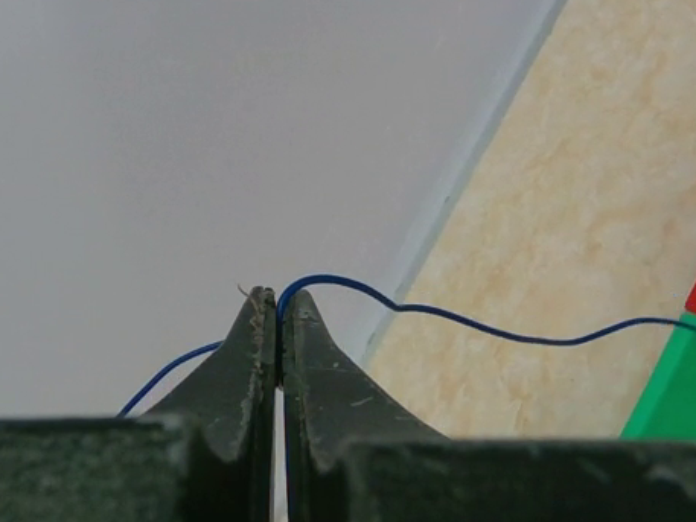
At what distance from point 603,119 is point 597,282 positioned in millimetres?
157

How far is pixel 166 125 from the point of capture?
513 mm

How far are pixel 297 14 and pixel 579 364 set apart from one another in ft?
1.185

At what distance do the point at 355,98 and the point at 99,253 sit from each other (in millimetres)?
270

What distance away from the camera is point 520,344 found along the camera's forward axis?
0.554 m

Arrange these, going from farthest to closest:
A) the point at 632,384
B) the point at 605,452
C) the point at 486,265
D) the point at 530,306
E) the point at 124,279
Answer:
the point at 486,265, the point at 530,306, the point at 124,279, the point at 632,384, the point at 605,452

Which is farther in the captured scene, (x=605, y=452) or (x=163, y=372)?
(x=163, y=372)

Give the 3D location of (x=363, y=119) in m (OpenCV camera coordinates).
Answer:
(0.013, -0.134, 0.620)

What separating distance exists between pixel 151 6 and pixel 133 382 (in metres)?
0.309

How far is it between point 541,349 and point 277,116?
290mm

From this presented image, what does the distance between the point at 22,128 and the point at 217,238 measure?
182 mm

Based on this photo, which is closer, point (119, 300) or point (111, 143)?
point (111, 143)

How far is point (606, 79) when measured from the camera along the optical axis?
24.00 inches

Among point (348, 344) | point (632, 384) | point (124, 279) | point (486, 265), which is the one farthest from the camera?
point (348, 344)

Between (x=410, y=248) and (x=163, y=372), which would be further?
(x=410, y=248)

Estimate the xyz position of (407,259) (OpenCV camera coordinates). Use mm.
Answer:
(58, -3, 681)

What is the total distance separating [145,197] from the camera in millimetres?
517

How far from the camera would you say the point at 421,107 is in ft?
2.148

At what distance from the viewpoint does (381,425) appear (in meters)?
0.078

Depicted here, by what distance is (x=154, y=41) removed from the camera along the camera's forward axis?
0.491 m

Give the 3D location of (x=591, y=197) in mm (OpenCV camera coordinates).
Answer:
(201, -54, 568)

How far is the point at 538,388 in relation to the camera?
0.526 m

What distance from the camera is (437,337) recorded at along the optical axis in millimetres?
613
